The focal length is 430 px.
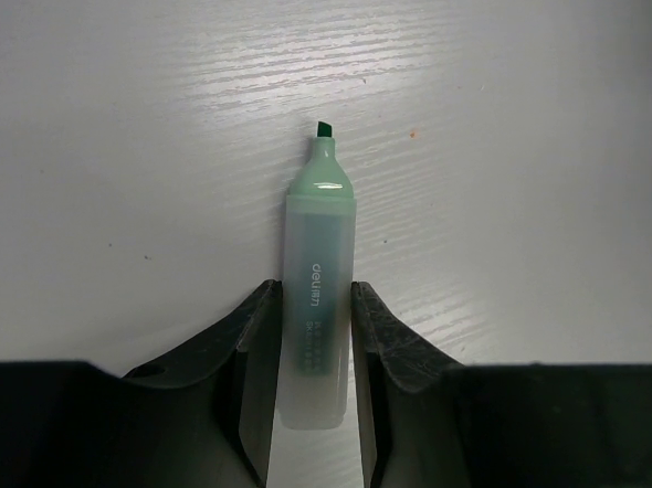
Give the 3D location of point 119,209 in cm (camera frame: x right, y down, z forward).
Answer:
(-6.5, -1.1, 13.7)

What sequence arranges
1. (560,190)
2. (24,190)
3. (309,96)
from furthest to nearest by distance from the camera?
(560,190) > (309,96) > (24,190)

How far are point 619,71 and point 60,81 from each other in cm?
22.1

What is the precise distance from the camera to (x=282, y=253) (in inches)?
5.97

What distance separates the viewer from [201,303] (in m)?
0.145

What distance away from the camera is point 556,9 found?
178 millimetres

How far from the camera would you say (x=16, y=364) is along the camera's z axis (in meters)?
0.035

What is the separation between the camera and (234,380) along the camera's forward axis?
0.077 meters

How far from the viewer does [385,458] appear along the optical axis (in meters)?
0.065

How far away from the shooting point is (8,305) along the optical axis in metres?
0.130

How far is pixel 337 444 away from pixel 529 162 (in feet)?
0.448

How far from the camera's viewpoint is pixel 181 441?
57 millimetres

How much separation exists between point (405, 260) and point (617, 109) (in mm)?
123

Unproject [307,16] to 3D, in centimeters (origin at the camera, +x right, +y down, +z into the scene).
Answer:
(-0.6, -8.0, 15.0)

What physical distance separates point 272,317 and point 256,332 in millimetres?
22

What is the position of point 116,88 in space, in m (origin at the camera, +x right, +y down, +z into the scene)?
(-0.065, -0.048, 0.134)

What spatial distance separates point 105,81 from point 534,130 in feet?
0.530

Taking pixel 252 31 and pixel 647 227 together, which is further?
pixel 647 227

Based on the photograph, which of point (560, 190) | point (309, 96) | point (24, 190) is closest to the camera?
point (24, 190)

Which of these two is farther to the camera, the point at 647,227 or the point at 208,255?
the point at 647,227

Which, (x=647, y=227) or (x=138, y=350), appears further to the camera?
(x=647, y=227)

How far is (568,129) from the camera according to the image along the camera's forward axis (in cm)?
18.3

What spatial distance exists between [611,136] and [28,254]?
0.231 metres
